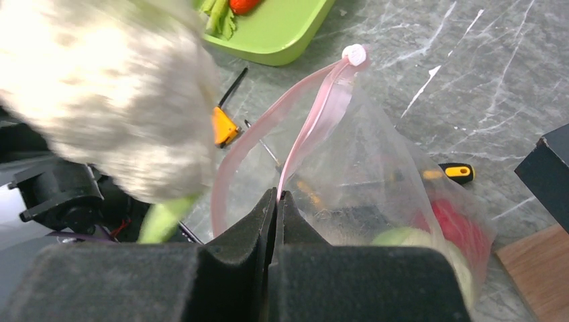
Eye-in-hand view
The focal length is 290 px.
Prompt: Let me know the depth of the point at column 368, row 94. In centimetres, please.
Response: 44.2 cm

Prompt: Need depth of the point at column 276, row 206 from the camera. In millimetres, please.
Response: 119 mm

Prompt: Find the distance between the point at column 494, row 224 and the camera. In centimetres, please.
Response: 36.8 cm

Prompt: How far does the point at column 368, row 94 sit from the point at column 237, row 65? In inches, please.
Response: 9.0 in

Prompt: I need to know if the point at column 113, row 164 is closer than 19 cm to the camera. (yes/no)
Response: Yes

